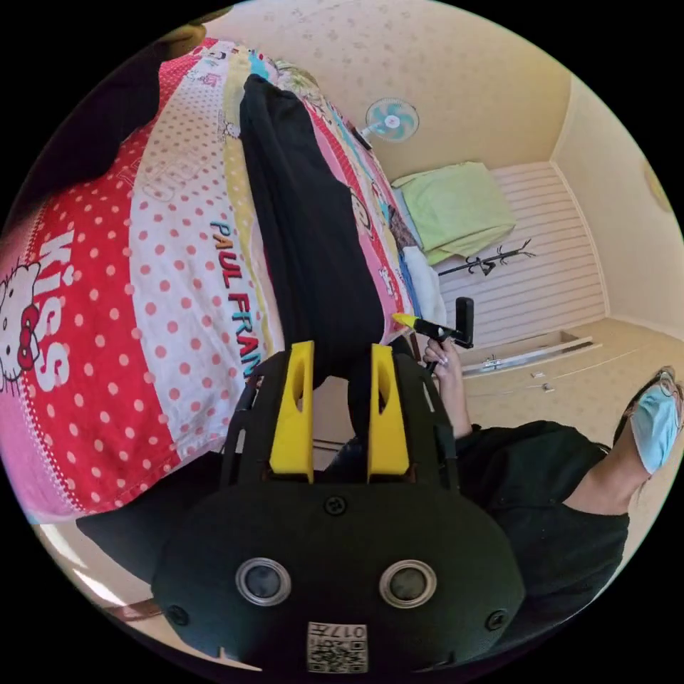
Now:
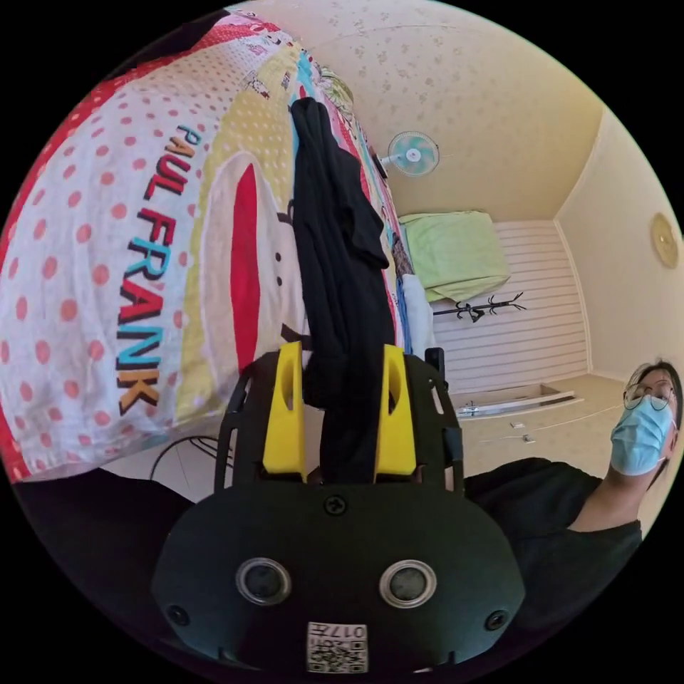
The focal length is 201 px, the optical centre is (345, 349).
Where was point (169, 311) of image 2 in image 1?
[261, 344]
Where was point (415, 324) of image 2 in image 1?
[420, 293]
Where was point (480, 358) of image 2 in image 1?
[497, 310]
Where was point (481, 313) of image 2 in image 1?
[492, 265]
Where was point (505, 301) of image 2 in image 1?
[514, 250]
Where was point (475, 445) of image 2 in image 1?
[497, 396]
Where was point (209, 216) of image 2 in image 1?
[258, 282]
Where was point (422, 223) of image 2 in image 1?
[418, 183]
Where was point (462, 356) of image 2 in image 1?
[479, 311]
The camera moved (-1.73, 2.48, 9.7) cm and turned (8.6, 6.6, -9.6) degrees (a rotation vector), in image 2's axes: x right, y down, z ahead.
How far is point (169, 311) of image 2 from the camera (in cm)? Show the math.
Same point in image 1: (261, 344)
Lens distortion: too large to triangulate
Depth ≈ 7.3 cm
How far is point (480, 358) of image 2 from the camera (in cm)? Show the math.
Same point in image 1: (497, 310)
Lens distortion: too large to triangulate
Depth ≈ 201.6 cm
